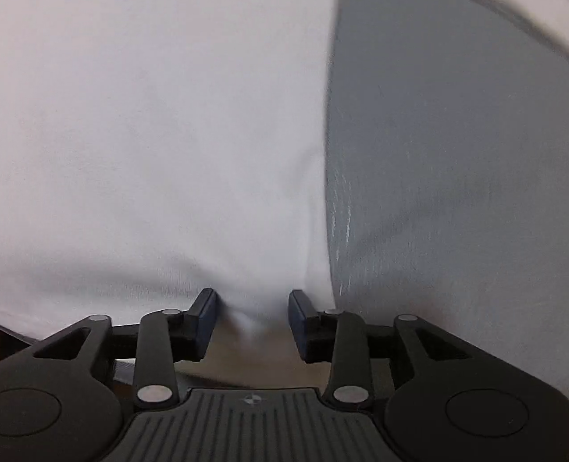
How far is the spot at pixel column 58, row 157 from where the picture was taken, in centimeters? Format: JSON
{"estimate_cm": 17.3}

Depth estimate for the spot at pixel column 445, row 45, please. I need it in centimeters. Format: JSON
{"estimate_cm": 20.8}

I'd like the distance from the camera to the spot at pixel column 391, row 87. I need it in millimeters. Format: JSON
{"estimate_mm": 200}

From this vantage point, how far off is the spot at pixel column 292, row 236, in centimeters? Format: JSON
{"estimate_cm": 17.8}

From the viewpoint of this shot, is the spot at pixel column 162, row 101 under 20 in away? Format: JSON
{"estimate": true}

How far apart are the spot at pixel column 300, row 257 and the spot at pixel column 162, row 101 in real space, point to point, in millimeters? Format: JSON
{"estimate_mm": 125}

